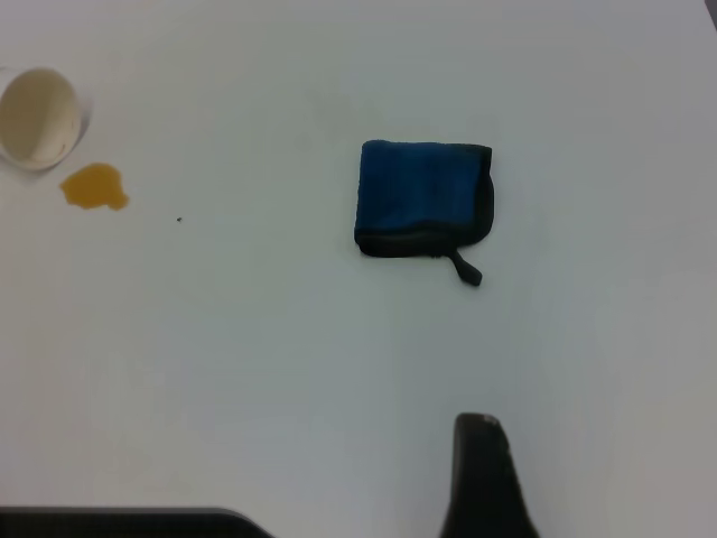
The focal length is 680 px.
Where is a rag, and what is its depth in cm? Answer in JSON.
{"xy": [420, 193], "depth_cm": 57.0}
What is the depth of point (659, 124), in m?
0.619
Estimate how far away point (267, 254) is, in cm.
57.0
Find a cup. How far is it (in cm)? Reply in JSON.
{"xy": [43, 118], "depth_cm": 64.0}
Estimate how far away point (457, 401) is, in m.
0.495
